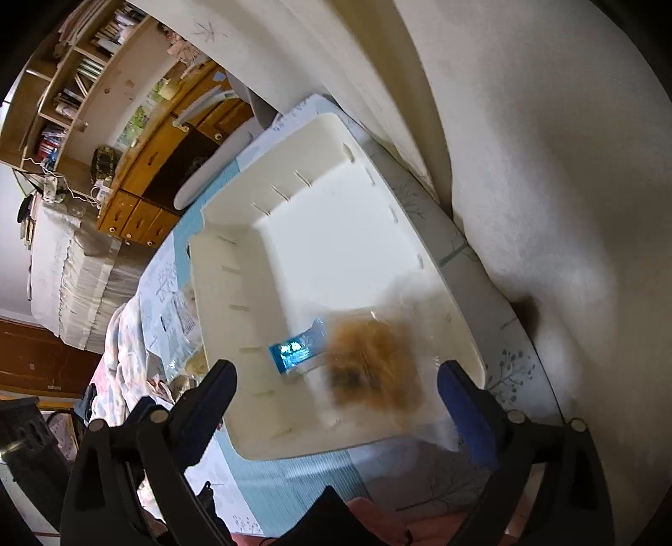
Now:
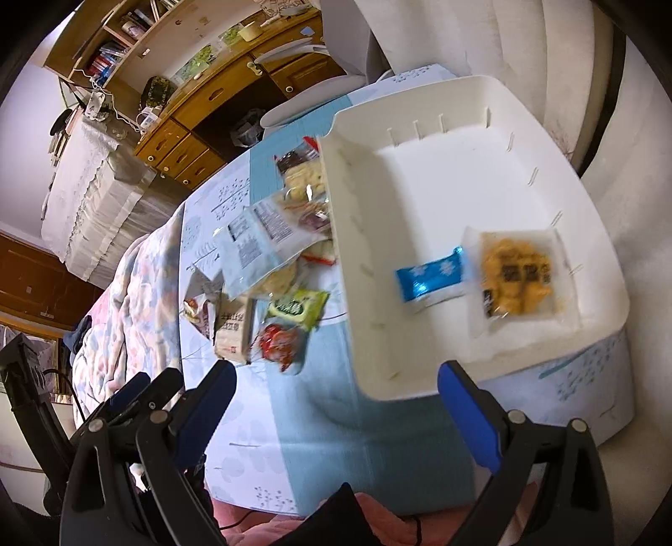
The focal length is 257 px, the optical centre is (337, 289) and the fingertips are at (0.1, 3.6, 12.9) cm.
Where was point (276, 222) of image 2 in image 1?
[185, 315]
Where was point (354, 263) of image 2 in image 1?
[231, 349]
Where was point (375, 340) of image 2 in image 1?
[261, 407]
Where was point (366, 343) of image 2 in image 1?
[248, 412]
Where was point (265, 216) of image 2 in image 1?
[179, 308]
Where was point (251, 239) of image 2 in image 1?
[173, 331]
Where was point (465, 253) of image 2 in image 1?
[322, 325]
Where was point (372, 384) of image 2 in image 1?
[249, 447]
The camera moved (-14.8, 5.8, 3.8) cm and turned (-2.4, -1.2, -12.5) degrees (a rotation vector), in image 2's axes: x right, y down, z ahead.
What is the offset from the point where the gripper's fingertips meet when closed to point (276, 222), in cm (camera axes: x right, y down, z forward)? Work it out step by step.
In image 1: (185, 315)
Lens distortion: too large to triangulate
Depth ≈ 30.5 cm
Right of the camera ≈ -7.6 cm
Down from the camera ≈ -8.2 cm
From the fingertips = (right, down, depth) − fingertips = (-7.6, -8.2, 30.5) − (0.1, 3.6, 12.9) = (-7.7, -11.8, 17.6) cm
Is that point where the fingertips would close? no
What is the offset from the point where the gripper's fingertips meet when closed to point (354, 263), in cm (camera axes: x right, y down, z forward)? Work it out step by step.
In image 1: (231, 349)
Lens distortion: too large to triangulate
Depth ≈ 23.8 cm
Right of the camera = (x − centre x) × depth / focal length = (354 − 337) × 23.8 / 257 = 1.6 cm
Down from the camera = (y − centre y) × depth / focal length = (263 − 289) × 23.8 / 257 = -2.4 cm
From the fingertips = (right, down, depth) − fingertips = (1.6, -2.4, 23.8) − (0.1, 3.6, 12.9) = (1.5, -6.0, 10.9) cm
Is that point where the fingertips would close? no
